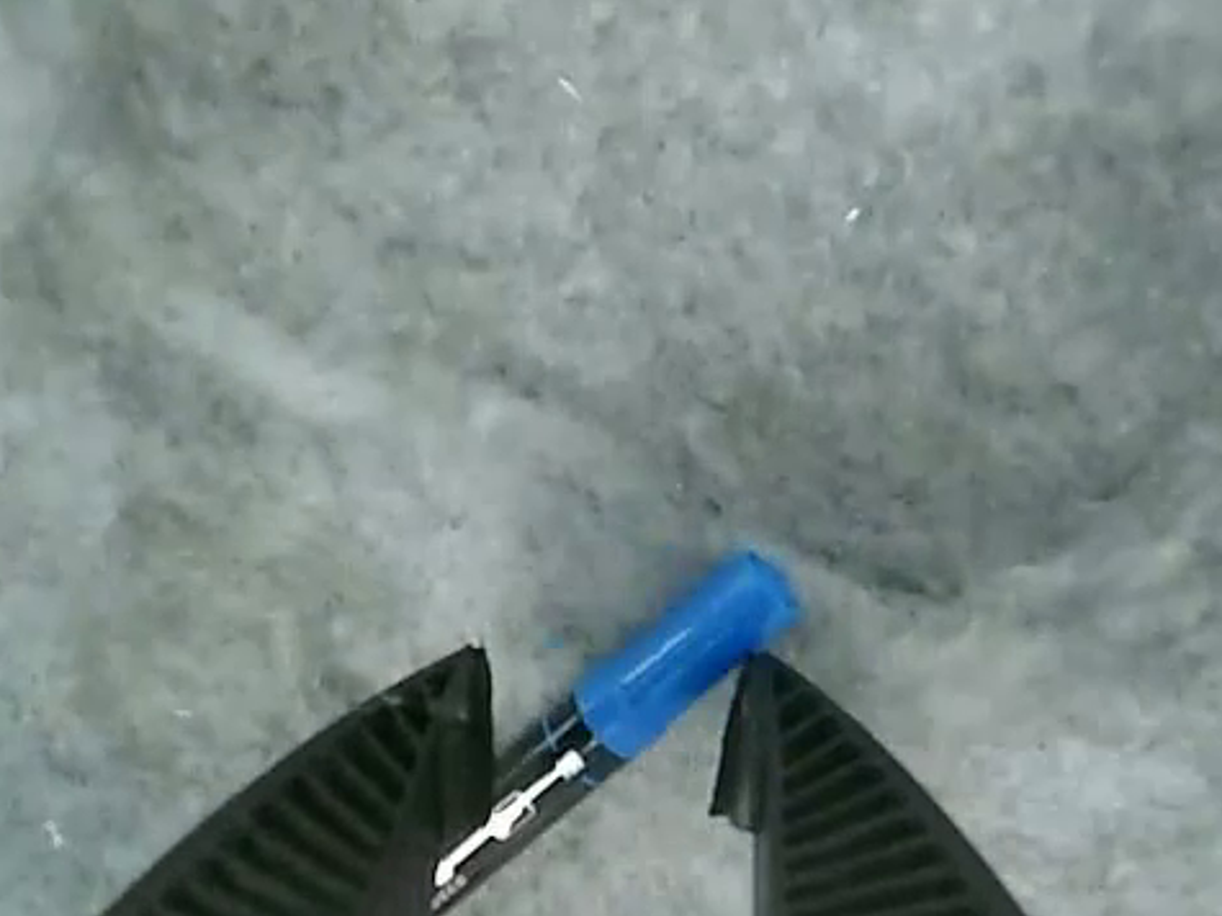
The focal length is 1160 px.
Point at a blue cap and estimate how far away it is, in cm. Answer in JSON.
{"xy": [634, 690], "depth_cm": 13.2}
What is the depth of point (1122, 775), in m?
0.137
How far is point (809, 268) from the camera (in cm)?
12.8
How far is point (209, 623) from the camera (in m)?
0.145
